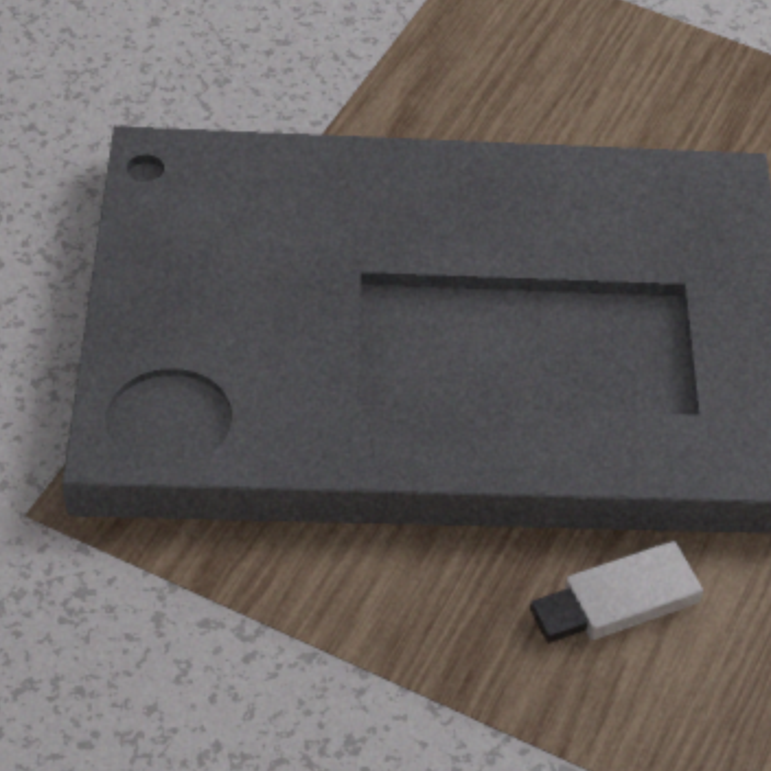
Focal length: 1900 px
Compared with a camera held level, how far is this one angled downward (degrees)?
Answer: Roughly 51°
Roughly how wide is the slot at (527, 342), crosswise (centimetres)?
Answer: Roughly 5.1 cm
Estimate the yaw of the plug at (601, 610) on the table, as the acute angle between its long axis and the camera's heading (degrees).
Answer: Roughly 66°
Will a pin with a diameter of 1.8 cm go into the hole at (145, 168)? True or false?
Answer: False
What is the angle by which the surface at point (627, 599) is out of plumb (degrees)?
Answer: Roughly 90°
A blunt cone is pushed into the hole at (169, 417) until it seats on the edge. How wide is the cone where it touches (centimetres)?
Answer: Roughly 3.5 cm
